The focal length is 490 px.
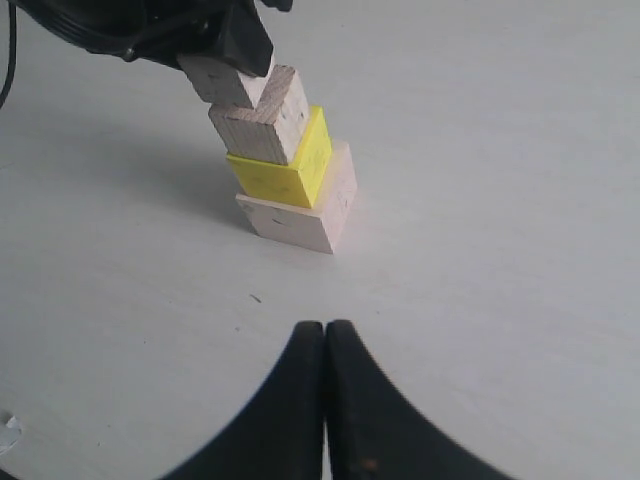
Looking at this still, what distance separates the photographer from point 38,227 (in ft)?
1.832

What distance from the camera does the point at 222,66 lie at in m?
0.281

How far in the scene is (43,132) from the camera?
2.060 ft

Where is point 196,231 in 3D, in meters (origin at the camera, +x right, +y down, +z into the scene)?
(-0.127, 0.012, 0.517)

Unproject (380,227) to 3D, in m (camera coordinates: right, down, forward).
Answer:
(0.061, 0.007, 0.477)

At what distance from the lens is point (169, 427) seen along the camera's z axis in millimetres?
428

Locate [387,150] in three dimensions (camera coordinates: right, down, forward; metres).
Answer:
(0.073, -0.073, 0.517)

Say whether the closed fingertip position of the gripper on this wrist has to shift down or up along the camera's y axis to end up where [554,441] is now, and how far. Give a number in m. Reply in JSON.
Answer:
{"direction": "down", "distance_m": 0.131}

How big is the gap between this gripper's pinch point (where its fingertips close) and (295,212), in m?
0.295

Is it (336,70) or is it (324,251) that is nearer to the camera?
(324,251)

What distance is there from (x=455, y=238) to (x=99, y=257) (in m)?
0.365

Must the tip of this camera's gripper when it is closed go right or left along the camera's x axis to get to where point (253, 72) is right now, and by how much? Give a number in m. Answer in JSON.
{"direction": "left", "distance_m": 0.039}

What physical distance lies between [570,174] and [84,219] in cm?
50.5

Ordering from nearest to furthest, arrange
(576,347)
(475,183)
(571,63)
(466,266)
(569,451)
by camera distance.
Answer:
(569,451) → (576,347) → (466,266) → (475,183) → (571,63)

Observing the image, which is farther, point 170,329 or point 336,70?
point 336,70

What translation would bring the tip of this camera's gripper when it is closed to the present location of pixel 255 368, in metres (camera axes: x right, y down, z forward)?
(-0.057, 0.097, 0.318)

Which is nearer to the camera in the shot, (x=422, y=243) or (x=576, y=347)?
(x=576, y=347)

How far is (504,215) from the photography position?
1.506 ft

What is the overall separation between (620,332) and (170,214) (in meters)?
0.433

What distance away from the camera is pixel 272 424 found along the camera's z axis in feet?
0.245

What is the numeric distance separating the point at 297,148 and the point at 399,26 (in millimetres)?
317

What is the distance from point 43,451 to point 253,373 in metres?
0.199

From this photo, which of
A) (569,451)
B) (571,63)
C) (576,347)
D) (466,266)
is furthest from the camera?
(571,63)

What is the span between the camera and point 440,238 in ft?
1.512

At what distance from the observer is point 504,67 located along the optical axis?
537 millimetres

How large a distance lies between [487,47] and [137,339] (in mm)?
481

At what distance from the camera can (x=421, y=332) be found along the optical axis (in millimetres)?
425
